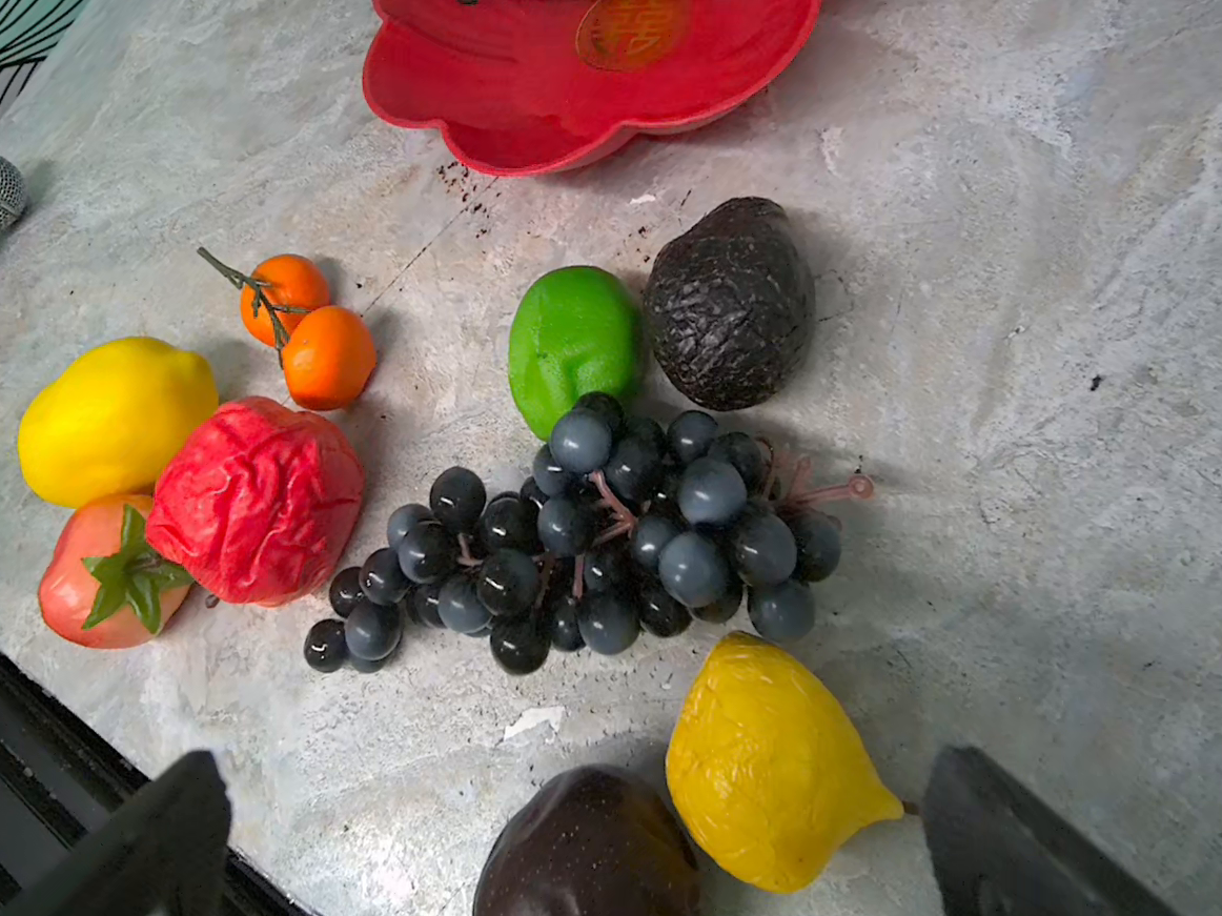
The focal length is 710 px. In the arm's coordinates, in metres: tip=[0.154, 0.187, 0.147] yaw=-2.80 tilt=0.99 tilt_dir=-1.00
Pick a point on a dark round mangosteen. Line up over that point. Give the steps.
Dark round mangosteen: pixel (581, 894)
Spot straight below the gripper: (696, 786)
Gap right in the picture ≈ -0.028 m
Gap up in the picture ≈ -0.021 m
Picture right, in the arm's axes = (cos(yaw), sin(yaw)) = (cos(-2.80), sin(-2.80)) = (-0.942, -0.335)
Picture up, in the arm's axes = (-sin(yaw), cos(yaw)) = (0.335, -0.942)
Move = gap right × picture right + gap up × picture up = -0.028 × (-0.942, -0.335) + (-0.021) × (0.335, -0.942) = (0.019, 0.029) m
Goal = tip + move = (0.154, 0.187) + (0.019, 0.029) = (0.173, 0.216) m
Length of the move = √(0.019² + 0.029²) = 0.035 m
Lined up before the move (within 0.02 m)? 0.035 ≥ 0.02, so no
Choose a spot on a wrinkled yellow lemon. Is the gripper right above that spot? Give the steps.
Wrinkled yellow lemon: pixel (767, 762)
Spot straight below the gripper: (696, 786)
Gap right in the picture ≈ 0.018 m
Gap up in the picture ≈ 0.004 m
Picture right, in the arm's axes = (cos(yaw), sin(yaw)) = (cos(-2.80), sin(-2.80)) = (-0.942, -0.335)
Picture up, in the arm's axes = (-sin(yaw), cos(yaw)) = (0.335, -0.942)
Move = gap right × picture right + gap up × picture up = 0.018 × (-0.942, -0.335) + 0.004 × (0.335, -0.942) = (-0.016, -0.010) m
Goal = tip + move = (0.154, 0.187) + (-0.016, -0.010) = (0.138, 0.177) m
Length of the move = √((-0.016)² + (-0.010)²) = 0.019 m
Lined up (within 0.02 m)? 0.019 < 0.02, so yes
